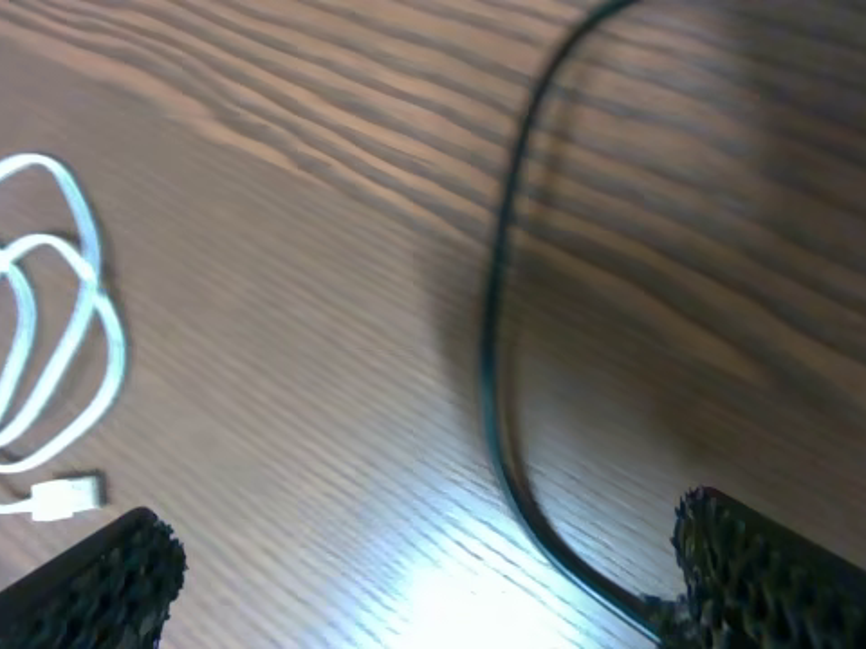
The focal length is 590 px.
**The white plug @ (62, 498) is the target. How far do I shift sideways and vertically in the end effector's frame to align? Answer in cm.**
13.2 centimeters left; 8.1 centimeters down

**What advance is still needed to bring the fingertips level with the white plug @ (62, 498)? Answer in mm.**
95 millimeters

